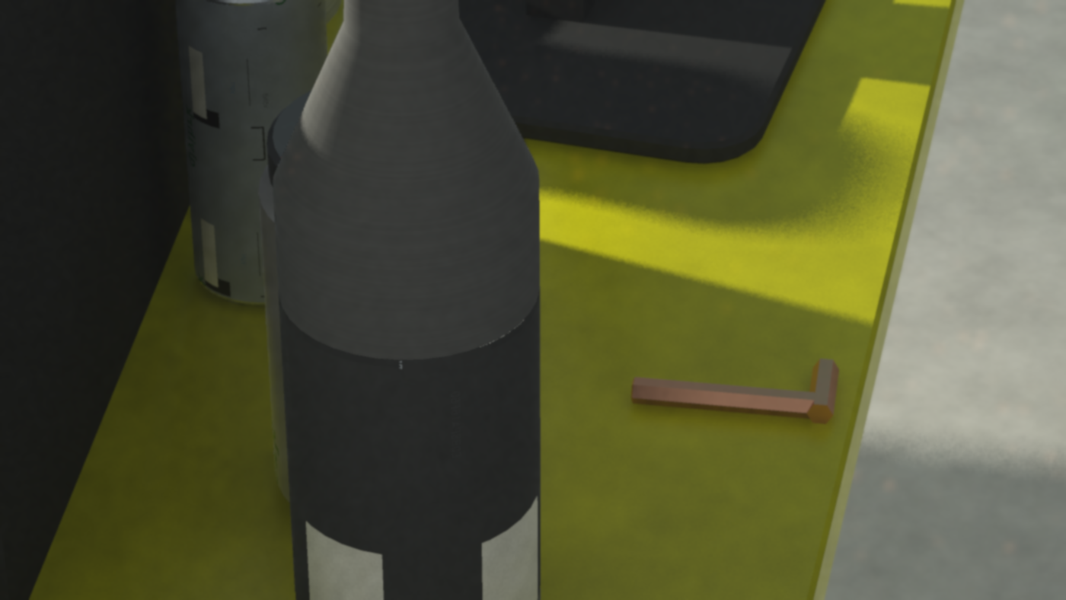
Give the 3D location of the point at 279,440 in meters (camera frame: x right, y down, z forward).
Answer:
(-0.085, 0.047, 1.091)

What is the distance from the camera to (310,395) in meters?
0.94

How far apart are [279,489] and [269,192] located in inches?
4.77

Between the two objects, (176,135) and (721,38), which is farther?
(721,38)

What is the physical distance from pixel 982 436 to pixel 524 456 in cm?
158.3

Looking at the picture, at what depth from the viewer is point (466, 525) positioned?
95.3cm

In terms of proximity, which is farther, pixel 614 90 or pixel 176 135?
pixel 614 90

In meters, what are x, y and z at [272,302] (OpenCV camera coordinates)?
(-0.084, 0.001, 1.057)

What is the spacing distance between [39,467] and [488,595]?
0.587 ft

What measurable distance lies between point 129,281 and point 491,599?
0.847ft

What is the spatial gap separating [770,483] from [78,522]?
235mm

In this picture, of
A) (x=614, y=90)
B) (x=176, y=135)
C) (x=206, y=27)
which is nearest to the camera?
(x=206, y=27)

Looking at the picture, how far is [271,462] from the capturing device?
1127 mm

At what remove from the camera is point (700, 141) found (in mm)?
1285

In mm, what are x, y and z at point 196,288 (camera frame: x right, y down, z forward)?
(-126, -4, 1217)

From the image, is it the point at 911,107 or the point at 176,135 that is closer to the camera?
the point at 176,135

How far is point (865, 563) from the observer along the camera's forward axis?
2.37 metres

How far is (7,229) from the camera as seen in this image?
100.9 centimetres

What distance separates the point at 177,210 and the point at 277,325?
0.20 meters

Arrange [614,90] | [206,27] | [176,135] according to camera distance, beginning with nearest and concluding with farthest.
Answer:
[206,27] → [176,135] → [614,90]

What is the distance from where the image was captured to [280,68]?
1.15 metres

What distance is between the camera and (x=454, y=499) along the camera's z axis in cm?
94.7

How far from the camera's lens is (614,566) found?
3.538 ft
